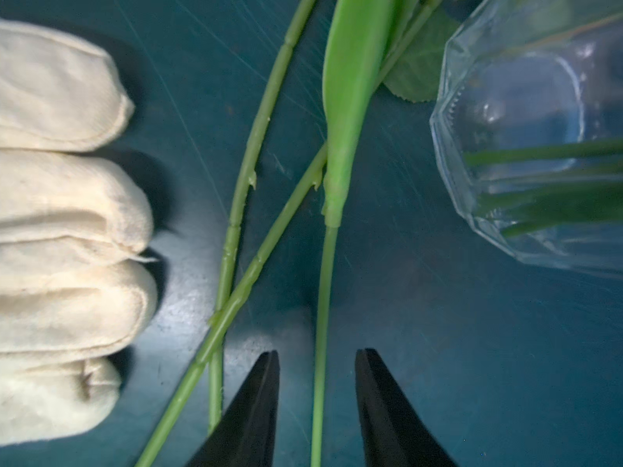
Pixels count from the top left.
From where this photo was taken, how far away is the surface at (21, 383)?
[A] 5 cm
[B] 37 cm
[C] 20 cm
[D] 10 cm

D

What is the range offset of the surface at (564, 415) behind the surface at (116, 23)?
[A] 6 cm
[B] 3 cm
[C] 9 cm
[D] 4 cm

C

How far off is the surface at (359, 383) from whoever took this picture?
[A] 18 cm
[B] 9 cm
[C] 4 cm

B

